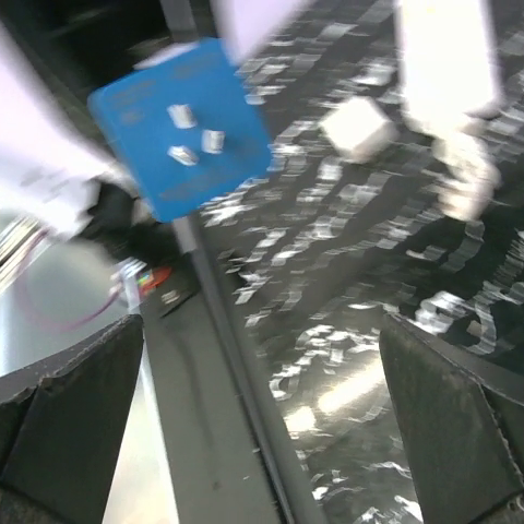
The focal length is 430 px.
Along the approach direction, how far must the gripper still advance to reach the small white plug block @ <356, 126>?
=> 0.347 meters
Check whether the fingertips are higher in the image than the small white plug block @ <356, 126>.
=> No
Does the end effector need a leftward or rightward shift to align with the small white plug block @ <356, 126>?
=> Right
